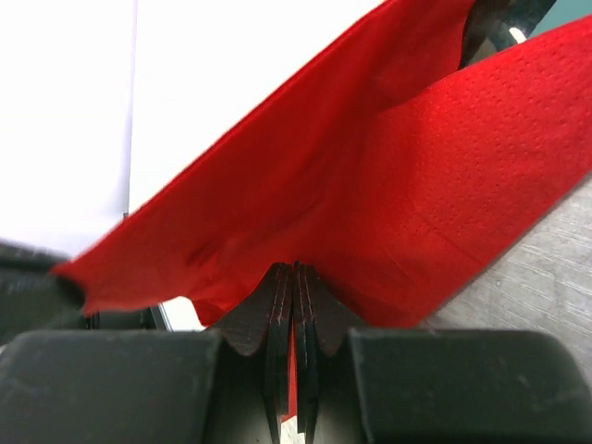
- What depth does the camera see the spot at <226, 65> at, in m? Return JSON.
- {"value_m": 0.257}
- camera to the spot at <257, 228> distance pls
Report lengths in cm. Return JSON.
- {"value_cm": 12.8}
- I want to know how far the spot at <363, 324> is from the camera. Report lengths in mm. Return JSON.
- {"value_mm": 85}
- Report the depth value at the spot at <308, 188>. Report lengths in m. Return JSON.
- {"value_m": 0.123}
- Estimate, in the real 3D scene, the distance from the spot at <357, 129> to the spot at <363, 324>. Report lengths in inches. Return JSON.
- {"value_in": 2.4}
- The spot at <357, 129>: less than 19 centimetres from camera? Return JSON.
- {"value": true}
